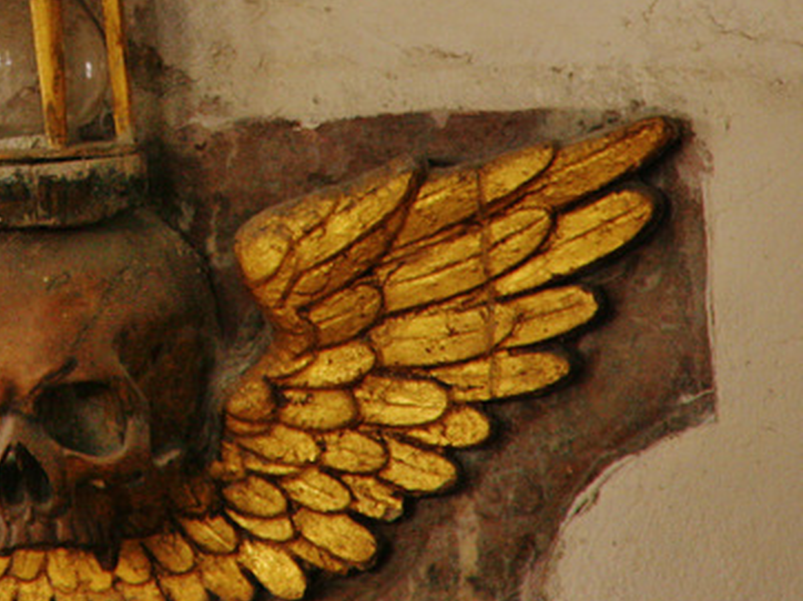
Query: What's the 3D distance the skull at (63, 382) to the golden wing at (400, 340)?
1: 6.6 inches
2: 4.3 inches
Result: 1
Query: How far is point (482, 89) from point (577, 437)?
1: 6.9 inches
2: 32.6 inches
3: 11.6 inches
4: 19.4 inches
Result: 1
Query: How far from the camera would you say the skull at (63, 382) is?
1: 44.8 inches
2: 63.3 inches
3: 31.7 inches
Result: 1
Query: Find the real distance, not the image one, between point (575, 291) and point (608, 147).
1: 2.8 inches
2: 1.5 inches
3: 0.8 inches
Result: 1
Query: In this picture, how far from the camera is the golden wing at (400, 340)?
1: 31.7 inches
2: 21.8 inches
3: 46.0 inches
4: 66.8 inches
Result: 3
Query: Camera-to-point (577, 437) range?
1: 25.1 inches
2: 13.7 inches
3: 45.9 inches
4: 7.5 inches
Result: 3
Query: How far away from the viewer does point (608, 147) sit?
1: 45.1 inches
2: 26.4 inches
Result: 1
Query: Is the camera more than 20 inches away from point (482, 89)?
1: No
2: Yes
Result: 2
